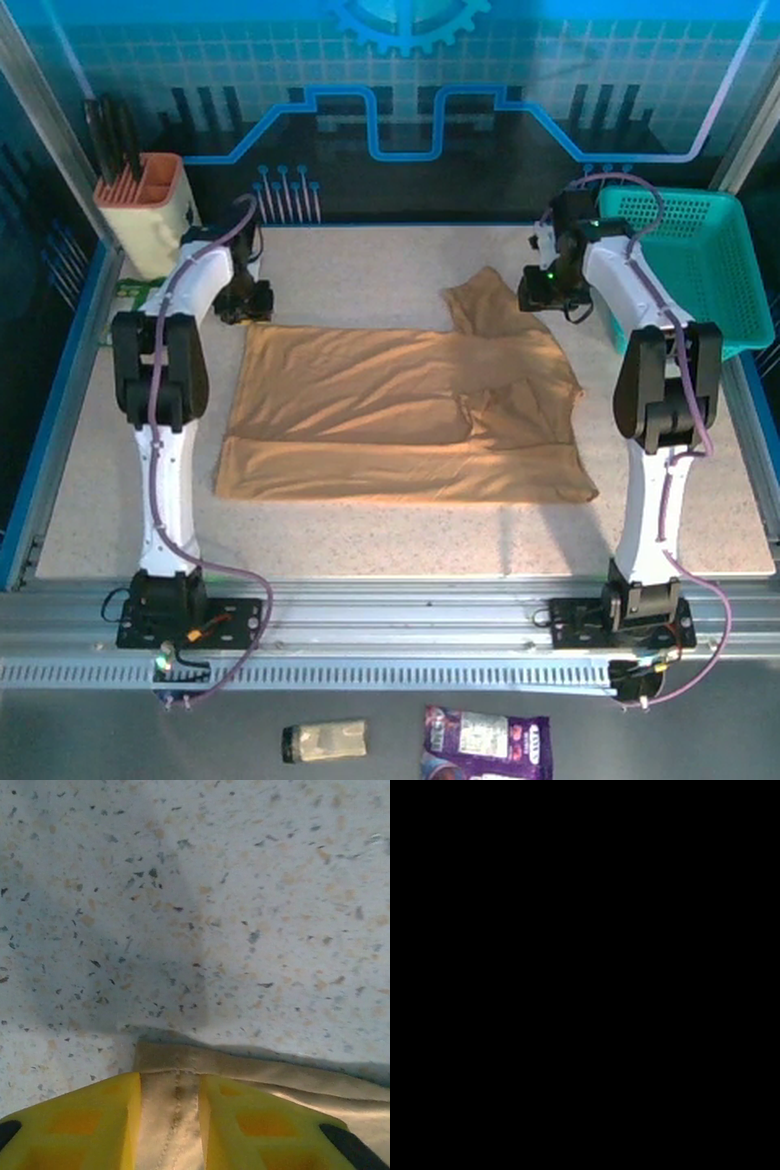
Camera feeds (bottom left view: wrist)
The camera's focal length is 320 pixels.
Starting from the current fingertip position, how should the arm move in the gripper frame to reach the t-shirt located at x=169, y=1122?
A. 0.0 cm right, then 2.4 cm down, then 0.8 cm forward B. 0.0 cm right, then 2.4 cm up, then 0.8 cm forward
A.

